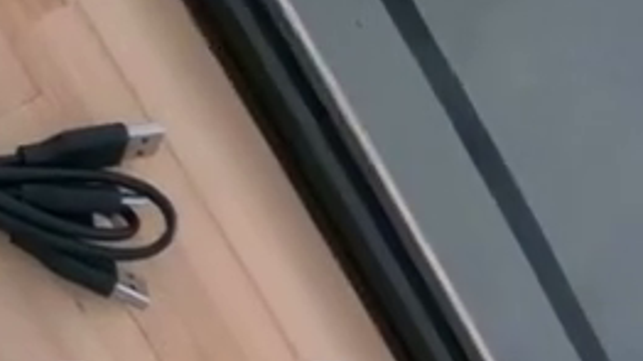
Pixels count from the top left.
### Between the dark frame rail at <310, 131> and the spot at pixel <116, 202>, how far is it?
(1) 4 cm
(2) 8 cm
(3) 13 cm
(2) 8 cm

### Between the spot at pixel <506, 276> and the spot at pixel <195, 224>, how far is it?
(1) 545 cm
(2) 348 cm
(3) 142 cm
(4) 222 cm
(3) 142 cm

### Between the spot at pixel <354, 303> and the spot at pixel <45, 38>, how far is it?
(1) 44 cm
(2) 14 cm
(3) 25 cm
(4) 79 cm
(2) 14 cm

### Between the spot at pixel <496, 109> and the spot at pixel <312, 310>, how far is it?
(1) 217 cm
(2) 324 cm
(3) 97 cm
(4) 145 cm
(4) 145 cm

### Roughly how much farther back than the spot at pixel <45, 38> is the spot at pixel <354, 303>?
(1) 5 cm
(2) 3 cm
(1) 5 cm

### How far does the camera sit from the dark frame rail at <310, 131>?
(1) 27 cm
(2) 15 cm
(1) 27 cm

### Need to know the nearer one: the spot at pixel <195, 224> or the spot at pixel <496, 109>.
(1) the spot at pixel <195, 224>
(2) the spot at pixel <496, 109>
(1) the spot at pixel <195, 224>

